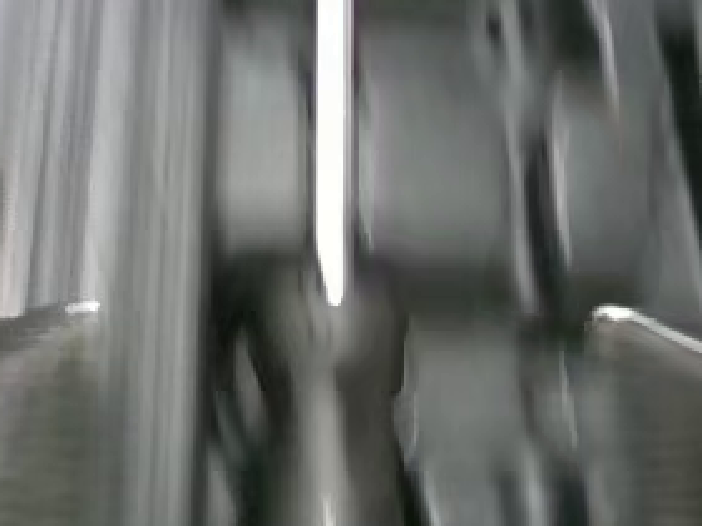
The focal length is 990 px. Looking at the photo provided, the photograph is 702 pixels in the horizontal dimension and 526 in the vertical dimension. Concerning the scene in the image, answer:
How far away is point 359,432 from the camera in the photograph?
0.111m

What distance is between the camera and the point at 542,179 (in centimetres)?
13.6

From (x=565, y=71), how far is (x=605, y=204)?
2.1 cm

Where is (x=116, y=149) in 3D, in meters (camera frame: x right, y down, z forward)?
(-0.029, -0.014, 0.120)

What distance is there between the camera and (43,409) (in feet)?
0.250

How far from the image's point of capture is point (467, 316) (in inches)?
4.94

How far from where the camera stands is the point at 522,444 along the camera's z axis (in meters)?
0.120

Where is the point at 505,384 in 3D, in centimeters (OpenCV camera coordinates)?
(1.9, 1.5, 12.3)

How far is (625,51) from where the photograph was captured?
148 millimetres

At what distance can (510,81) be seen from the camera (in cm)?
14.1

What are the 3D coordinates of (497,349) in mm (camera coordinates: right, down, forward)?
(18, 11, 125)

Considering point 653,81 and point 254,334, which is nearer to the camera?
point 254,334

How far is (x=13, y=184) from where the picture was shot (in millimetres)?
117

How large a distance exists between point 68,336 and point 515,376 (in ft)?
0.200

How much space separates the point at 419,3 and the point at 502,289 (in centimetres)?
4.3

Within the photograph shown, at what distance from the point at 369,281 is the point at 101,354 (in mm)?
35

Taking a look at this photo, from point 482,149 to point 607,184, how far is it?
0.018m

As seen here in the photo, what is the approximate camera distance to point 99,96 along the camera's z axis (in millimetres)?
123
